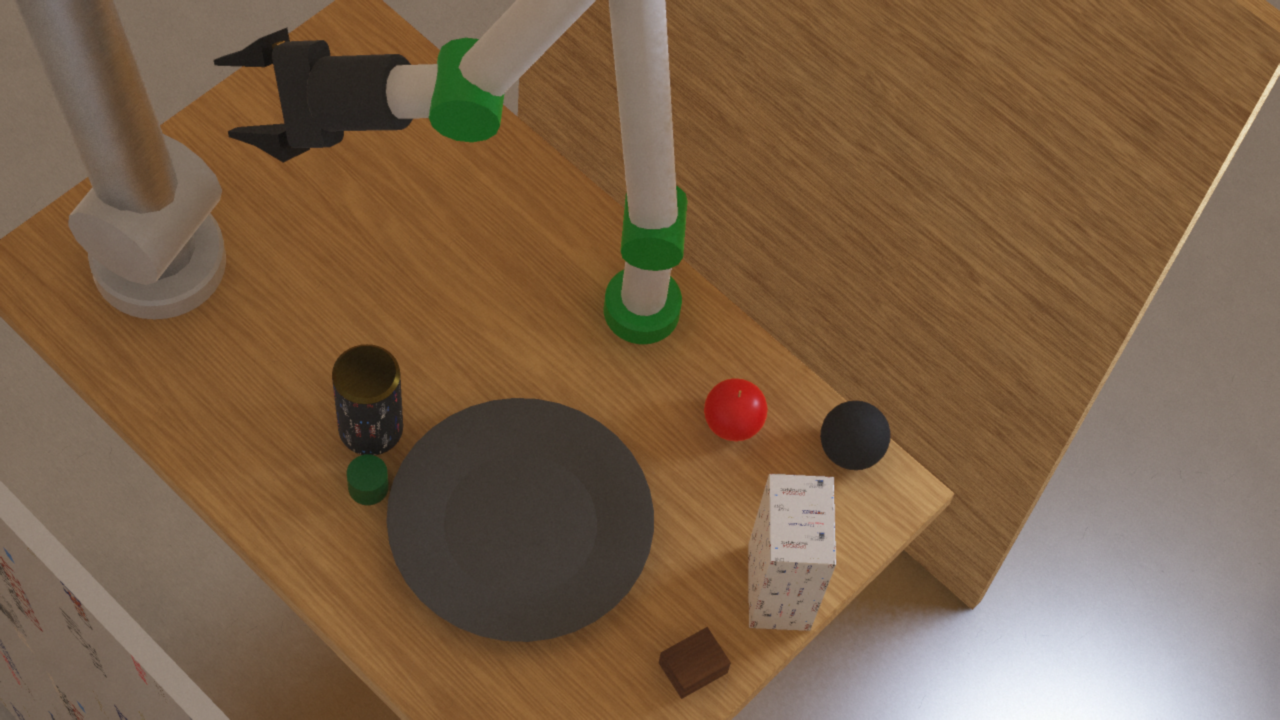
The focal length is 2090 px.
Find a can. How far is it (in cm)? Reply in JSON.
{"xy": [368, 399], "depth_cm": 201.9}
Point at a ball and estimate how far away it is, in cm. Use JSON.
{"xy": [855, 435], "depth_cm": 209.9}
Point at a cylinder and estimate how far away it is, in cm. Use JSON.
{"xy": [367, 479], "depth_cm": 207.4}
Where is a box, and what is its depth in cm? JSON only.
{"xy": [791, 552], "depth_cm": 192.5}
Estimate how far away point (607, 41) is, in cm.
267.4
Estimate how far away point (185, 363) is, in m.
2.159
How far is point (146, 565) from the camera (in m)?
2.883
